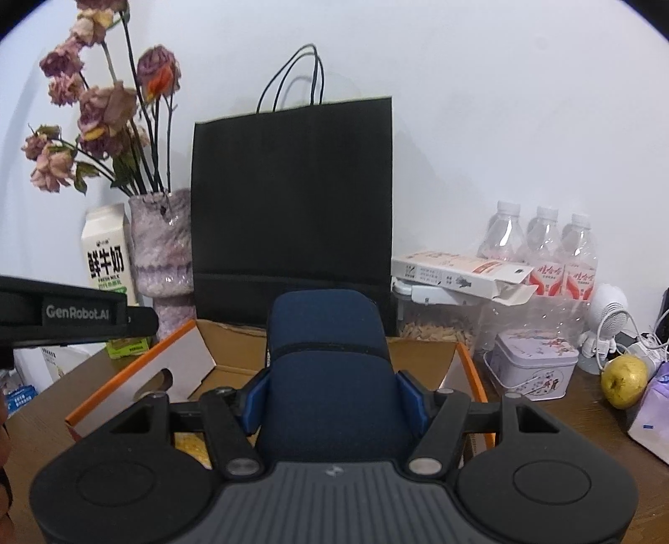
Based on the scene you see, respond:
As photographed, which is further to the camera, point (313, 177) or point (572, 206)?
point (572, 206)

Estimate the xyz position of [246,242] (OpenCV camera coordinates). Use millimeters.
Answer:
(-106, -70, 353)

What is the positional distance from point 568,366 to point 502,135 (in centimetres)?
31.7

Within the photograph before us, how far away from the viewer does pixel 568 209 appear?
0.348 meters

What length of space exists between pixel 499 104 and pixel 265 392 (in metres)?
0.453

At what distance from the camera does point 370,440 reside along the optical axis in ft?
0.321

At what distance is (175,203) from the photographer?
35.8 cm

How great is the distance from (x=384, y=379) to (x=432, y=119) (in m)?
0.381

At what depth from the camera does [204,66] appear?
379 millimetres

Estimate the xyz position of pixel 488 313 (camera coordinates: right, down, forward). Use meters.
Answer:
(0.198, 0.014, 0.368)

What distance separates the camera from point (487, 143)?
0.350m

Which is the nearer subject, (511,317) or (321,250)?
(321,250)

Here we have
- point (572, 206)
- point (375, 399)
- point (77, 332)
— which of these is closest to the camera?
point (77, 332)

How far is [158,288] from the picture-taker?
0.381 metres

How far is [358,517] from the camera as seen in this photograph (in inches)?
1.68

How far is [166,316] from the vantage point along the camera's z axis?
1.362ft

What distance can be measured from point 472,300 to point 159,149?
21.42 inches

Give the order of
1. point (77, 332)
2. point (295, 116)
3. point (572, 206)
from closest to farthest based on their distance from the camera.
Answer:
point (77, 332) → point (295, 116) → point (572, 206)

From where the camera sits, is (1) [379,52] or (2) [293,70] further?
(2) [293,70]

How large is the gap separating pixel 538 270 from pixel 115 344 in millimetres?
627

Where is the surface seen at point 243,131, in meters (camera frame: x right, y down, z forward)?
(-0.108, -0.200, 0.313)

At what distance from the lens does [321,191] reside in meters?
0.312

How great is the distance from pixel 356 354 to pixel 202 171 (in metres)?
0.325
